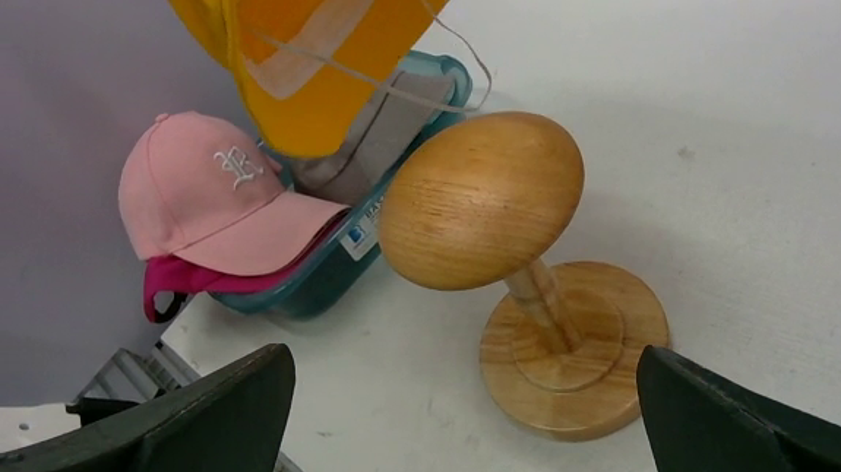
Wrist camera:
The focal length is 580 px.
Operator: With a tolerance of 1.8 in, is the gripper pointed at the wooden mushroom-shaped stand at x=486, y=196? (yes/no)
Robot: No.
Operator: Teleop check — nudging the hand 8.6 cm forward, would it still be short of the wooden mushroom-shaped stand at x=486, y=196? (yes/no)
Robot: Yes.
